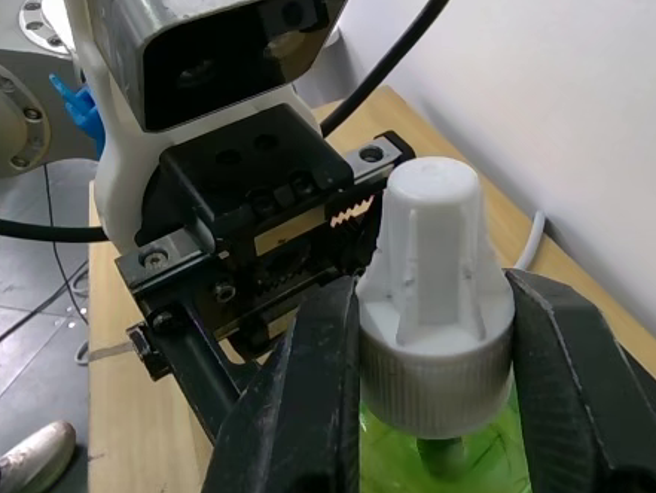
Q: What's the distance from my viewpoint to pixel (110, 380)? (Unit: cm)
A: ~36.8 cm.
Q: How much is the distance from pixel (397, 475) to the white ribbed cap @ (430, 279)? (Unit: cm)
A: ~4.6 cm.
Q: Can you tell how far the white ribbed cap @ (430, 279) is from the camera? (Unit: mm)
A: ~82 mm.
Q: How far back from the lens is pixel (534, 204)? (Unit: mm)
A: ~413 mm.
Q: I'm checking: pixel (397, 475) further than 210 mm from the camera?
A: No.
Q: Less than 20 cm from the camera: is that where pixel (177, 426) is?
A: No.
